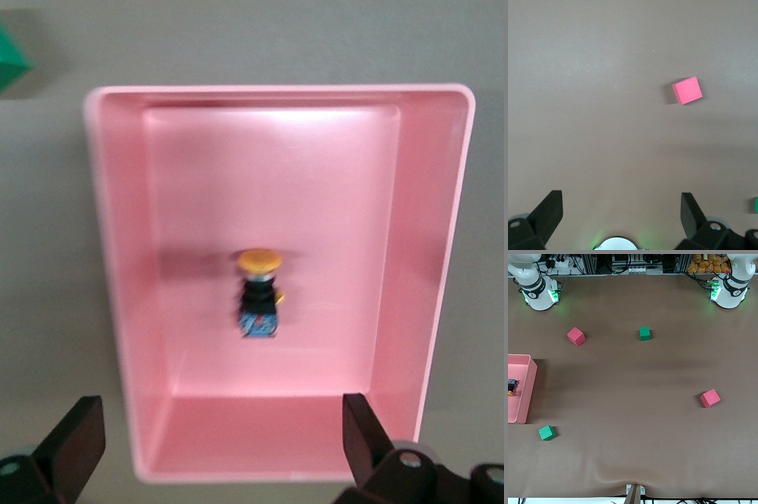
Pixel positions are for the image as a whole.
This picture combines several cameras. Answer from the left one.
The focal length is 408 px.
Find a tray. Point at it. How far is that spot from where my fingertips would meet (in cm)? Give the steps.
Where the fingertips would meet: pixel (223, 401), depth ≈ 16.4 cm
Tray: pixel (279, 93), depth ≈ 26.3 cm
Forward = object depth - fingertip depth = 26.3 - 16.4 = 9.9 cm
Right of the fingertips ≈ 3.0 cm
Down from the fingertips ≈ -16.3 cm
Straight-line distance = √(forward² + right² + down²) = √(9.9² + 3.0² + (-16.3)²) = 19.3 cm
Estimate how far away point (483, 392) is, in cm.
44.3
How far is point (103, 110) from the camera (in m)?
0.268
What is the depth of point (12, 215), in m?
0.376
